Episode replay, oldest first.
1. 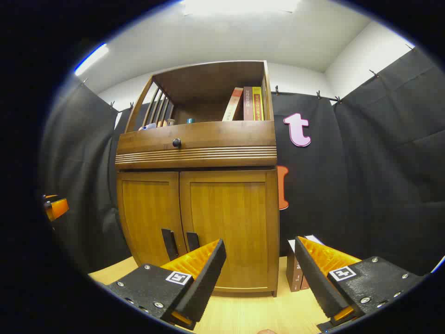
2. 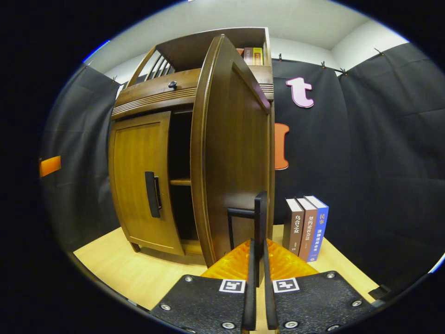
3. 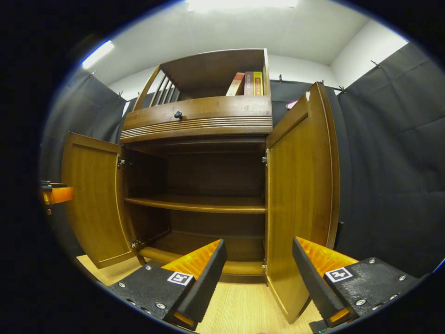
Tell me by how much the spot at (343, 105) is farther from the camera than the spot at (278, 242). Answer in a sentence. The additional distance from the camera to the spot at (343, 105), beyond the spot at (278, 242), is 54.0 cm.
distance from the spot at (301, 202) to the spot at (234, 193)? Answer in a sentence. The vector from the spot at (301, 202) to the spot at (234, 193) has a length of 62.0 cm.
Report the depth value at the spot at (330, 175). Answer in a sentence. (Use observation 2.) The range from the camera to the spot at (330, 175) is 74.1 cm.
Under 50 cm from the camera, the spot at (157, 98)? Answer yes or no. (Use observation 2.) yes
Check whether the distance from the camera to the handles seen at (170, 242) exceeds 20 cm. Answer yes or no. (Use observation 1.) yes
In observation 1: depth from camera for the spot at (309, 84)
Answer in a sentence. Seen from the camera, the spot at (309, 84) lies at a depth of 156.3 cm.
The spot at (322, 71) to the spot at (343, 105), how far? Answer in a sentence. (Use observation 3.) The straight-line distance between the spot at (322, 71) and the spot at (343, 105) is 139.6 cm.
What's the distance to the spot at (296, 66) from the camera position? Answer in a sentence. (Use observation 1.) The camera sees the spot at (296, 66) at a depth of 173.3 cm.
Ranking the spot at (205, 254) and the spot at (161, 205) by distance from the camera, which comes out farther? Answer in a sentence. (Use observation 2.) In terms of distance to the camera, between the spot at (205, 254) and the spot at (161, 205) the larger belongs to the spot at (161, 205).
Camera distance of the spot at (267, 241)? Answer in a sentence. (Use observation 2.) The depth of the spot at (267, 241) is 12.5 cm.
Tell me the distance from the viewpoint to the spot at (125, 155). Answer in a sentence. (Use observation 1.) The depth of the spot at (125, 155) is 41.3 cm.
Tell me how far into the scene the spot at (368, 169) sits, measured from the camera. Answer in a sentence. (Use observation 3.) From where the picture was taken, the spot at (368, 169) is about 56.8 cm away.
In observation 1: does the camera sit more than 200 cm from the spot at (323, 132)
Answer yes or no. no
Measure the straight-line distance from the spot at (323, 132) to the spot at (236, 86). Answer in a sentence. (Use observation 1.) The Euclidean distance from the spot at (323, 132) to the spot at (236, 86) measures 70.4 cm.
